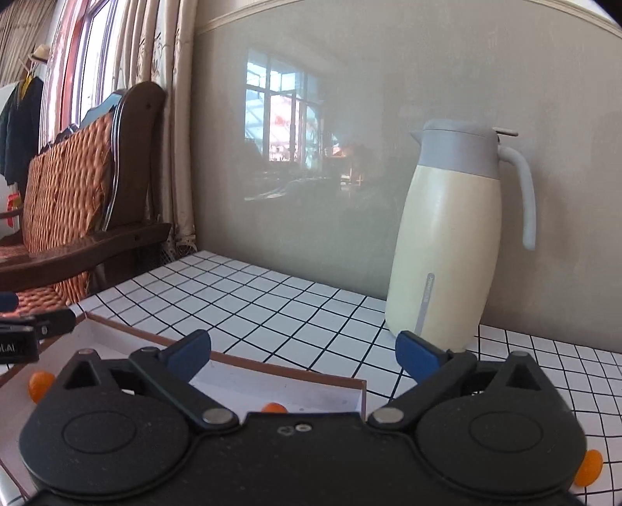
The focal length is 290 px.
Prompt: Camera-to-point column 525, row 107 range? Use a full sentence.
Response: From where the picture was taken, point column 525, row 107 is about 28.3 centimetres away.

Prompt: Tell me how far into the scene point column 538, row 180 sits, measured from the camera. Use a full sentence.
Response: The depth at point column 538, row 180 is 30.8 centimetres.

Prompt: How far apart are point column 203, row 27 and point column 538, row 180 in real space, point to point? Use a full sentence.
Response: Taking depth into account, point column 203, row 27 and point column 538, row 180 are 77.1 centimetres apart.

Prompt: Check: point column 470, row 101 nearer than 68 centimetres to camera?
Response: Yes.

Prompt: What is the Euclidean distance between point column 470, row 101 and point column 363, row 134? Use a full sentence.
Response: As the crow flies, point column 470, row 101 to point column 363, row 134 is 18.6 centimetres.

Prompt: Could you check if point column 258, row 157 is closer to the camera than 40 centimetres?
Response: No.

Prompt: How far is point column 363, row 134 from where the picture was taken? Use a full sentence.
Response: From the viewpoint of this photo, point column 363, row 134 is 43.0 centimetres away.

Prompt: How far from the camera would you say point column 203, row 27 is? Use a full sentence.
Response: Point column 203, row 27 has a depth from the camera of 50.1 centimetres.

